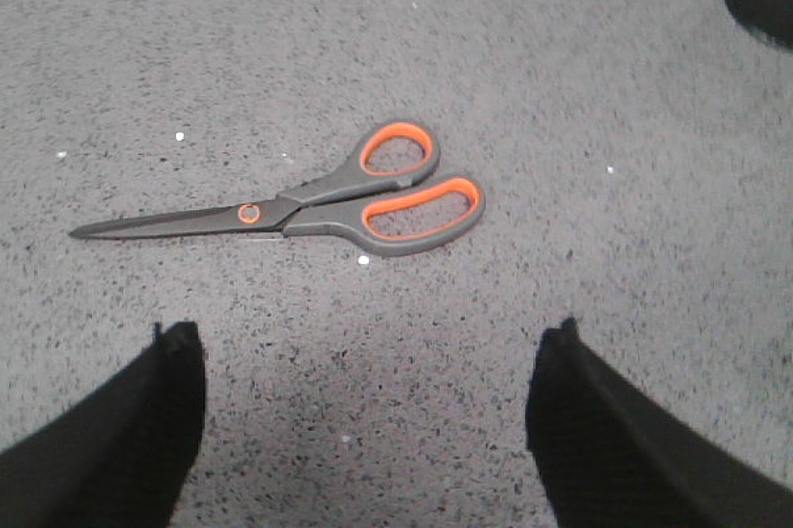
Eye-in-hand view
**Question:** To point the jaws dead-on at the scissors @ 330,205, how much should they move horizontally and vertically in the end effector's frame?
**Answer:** left by 1.9 centimeters, down by 4.9 centimeters

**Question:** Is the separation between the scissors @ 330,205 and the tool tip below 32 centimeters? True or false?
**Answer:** true

